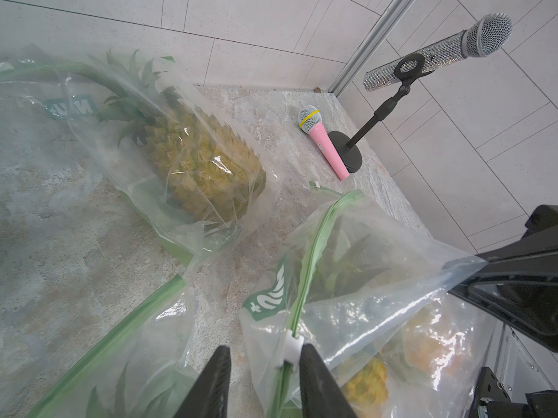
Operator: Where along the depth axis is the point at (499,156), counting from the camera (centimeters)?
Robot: 55.6
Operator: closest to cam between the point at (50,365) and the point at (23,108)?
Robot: point at (50,365)
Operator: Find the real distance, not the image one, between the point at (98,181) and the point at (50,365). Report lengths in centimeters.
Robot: 17.7
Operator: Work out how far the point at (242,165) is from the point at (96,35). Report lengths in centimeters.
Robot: 28.8
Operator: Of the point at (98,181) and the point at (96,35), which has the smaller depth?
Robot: point at (98,181)
